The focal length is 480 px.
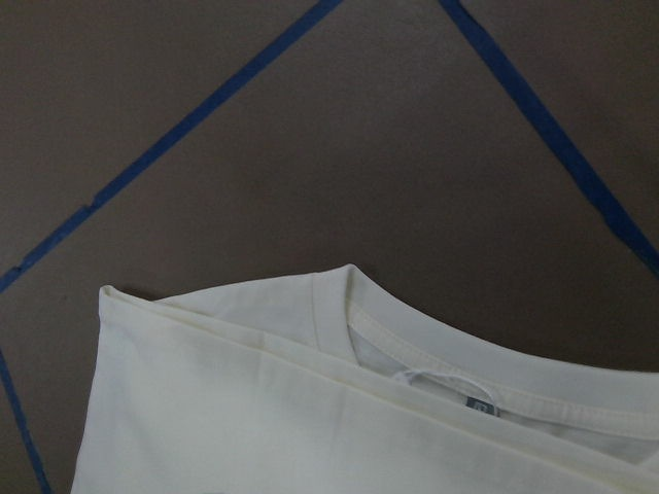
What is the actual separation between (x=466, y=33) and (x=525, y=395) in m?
0.186

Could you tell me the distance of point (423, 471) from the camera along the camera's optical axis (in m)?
0.242

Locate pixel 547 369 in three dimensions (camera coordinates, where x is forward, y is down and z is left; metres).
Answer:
(0.226, 0.059, -0.103)

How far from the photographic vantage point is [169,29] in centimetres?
31.6

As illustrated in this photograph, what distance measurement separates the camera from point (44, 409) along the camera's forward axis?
1.091 ft

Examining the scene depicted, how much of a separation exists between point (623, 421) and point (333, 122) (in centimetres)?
20.7

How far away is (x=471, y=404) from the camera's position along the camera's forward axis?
23.8 cm

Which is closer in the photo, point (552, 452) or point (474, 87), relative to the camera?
point (552, 452)

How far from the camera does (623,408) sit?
215 mm

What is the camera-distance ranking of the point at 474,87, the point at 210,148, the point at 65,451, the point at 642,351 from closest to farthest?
the point at 642,351, the point at 474,87, the point at 210,148, the point at 65,451

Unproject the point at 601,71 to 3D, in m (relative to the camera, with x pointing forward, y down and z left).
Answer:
(0.226, -0.083, -0.129)

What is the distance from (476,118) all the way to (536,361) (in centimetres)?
12.4

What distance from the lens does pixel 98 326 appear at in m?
0.317

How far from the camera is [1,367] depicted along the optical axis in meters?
0.348

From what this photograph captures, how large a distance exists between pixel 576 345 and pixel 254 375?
0.171 metres

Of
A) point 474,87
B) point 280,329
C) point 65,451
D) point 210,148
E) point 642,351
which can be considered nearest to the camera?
point 642,351

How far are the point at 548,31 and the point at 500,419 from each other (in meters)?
0.192

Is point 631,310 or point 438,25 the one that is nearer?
point 631,310

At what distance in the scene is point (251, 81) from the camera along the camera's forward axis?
29.1 centimetres

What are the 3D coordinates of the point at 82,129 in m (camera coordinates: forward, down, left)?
(0.334, -0.082, 0.174)

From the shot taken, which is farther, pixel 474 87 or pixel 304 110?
pixel 304 110

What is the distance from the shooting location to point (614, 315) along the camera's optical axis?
218mm

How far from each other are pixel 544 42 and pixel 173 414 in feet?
0.967
